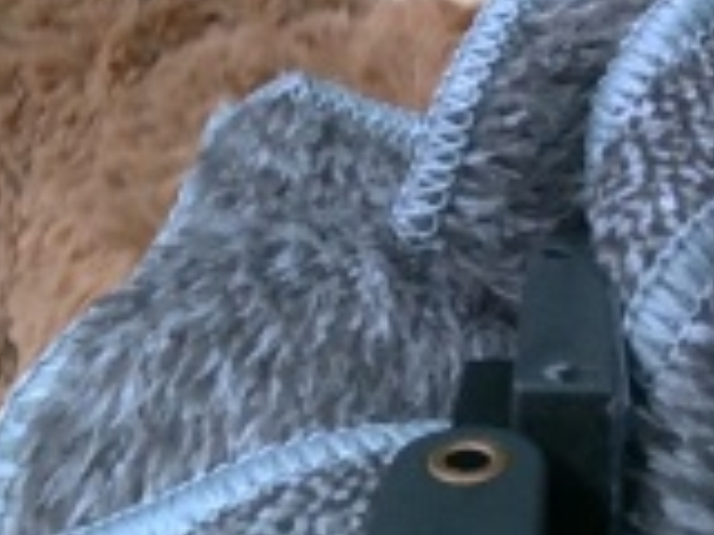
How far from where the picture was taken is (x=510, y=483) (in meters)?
0.064

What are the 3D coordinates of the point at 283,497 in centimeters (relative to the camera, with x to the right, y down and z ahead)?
(-0.6, 2.0, 8.7)

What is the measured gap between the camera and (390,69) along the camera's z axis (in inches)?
7.61

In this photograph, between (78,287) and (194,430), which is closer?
(194,430)

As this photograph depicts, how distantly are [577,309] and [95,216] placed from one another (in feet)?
0.426

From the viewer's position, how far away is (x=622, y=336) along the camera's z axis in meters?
0.080

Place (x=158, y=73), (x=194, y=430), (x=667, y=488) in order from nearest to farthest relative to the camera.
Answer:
(x=667, y=488), (x=194, y=430), (x=158, y=73)

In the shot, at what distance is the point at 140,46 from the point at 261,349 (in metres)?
0.128

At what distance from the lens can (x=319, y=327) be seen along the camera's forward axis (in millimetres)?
104

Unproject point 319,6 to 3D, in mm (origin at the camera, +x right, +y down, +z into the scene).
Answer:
(-8, -57, 217)

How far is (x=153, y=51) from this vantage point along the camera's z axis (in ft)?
0.701

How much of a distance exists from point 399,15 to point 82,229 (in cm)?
7.5

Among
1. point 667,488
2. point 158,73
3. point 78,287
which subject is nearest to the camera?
point 667,488

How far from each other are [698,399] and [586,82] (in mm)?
44

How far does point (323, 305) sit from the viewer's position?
10.6 cm

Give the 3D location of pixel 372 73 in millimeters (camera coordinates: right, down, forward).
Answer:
(4, -38, 192)

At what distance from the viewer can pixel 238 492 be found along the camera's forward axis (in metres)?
0.089

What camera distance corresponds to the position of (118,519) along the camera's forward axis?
93 mm

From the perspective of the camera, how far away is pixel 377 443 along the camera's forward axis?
0.290 ft

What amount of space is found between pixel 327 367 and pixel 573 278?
27 millimetres

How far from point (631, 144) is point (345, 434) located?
0.038 meters
